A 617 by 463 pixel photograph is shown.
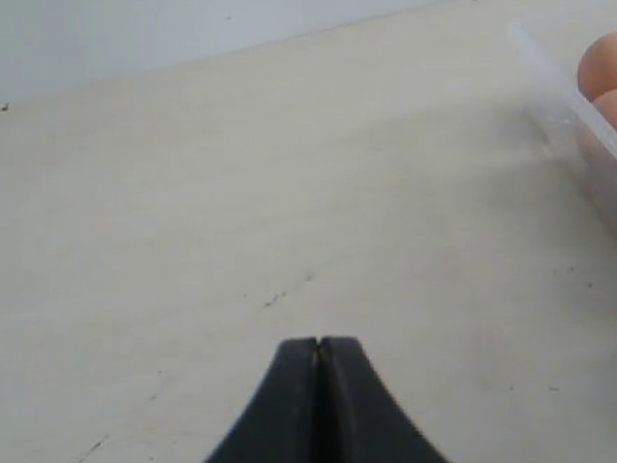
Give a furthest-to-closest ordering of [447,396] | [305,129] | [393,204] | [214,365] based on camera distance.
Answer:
1. [305,129]
2. [393,204]
3. [214,365]
4. [447,396]

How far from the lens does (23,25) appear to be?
619mm

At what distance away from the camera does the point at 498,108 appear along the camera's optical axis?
481mm

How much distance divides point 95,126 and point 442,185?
316mm

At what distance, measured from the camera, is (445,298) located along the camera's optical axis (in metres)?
0.352

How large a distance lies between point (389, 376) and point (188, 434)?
95mm

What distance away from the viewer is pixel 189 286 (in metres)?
0.397

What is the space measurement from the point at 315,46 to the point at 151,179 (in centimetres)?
22.3

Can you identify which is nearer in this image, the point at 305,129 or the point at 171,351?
the point at 171,351

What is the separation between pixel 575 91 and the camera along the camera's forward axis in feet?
1.128

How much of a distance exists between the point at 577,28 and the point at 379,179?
160 millimetres

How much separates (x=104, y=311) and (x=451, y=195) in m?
0.214

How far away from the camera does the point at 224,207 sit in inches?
17.82

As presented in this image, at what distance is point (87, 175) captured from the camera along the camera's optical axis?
522 millimetres

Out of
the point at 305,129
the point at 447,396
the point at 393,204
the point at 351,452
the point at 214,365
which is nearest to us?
the point at 351,452

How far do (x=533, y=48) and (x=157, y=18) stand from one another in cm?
37.2

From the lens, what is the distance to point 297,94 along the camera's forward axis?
563 millimetres

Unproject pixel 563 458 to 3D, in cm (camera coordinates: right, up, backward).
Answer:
(10.0, -8.8, -27.5)

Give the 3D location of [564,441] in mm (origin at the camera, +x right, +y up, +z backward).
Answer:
(102, -84, -280)

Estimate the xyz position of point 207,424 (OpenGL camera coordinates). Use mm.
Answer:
(-46, -88, -319)

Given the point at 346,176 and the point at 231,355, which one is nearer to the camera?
the point at 231,355

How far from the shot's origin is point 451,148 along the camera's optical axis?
45.3 cm
